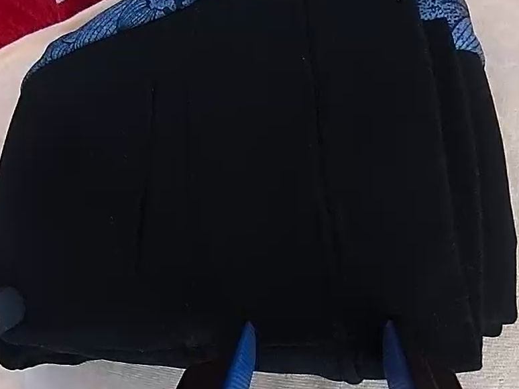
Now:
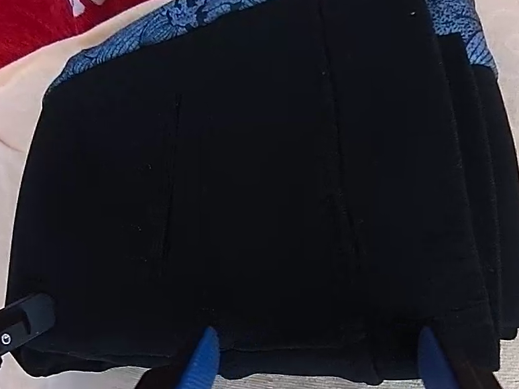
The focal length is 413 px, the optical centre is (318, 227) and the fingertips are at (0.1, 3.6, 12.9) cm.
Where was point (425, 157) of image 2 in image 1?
[406, 144]
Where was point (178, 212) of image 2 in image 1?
[150, 202]
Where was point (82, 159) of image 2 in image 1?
[56, 147]
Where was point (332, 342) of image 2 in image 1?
[315, 339]
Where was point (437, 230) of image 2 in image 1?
[418, 221]
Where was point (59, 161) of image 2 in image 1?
[36, 148]
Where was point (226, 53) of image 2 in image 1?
[204, 37]
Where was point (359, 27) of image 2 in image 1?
[341, 9]
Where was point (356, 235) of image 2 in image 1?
[332, 225]
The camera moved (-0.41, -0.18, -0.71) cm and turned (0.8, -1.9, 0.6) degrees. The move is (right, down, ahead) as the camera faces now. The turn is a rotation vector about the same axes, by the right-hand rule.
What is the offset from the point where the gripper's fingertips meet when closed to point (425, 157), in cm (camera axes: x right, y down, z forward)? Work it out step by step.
Match in image 1: (406, 144)
Lens distortion: small
With the camera's turn undone = (406, 144) rotated by (-0.8, 1.9, -0.6) degrees = (419, 148)
Disparity in y = 148 - 157 = -9 px, too small to triangulate
Depth by eye: about 13.4 cm
Right of the camera = (x - centre x) * depth / focal length = (425 - 318) * 13.4 / 413 = 3.5 cm
Down from the camera = (y - centre y) * depth / focal length = (157 - 227) * 13.4 / 413 = -2.3 cm
From the fingertips = (right, down, depth) - fingertips = (3.5, -2.3, 13.4) - (0.1, 3.6, 12.9) = (3.4, -5.9, 0.5) cm
If I closed now, would that point be between the fingertips? no
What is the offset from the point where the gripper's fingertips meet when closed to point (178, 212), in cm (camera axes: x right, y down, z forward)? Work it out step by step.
Match in image 1: (150, 202)
Lens distortion: too large to triangulate
Depth by eye: about 16.6 cm
Right of the camera: about -5.9 cm
Down from the camera: about -0.6 cm
From the fingertips = (right, down, depth) - fingertips = (-5.9, -0.6, 16.6) - (0.1, 3.6, 12.9) = (-6.0, -4.2, 3.7) cm
If I closed now, would that point be between the fingertips? no
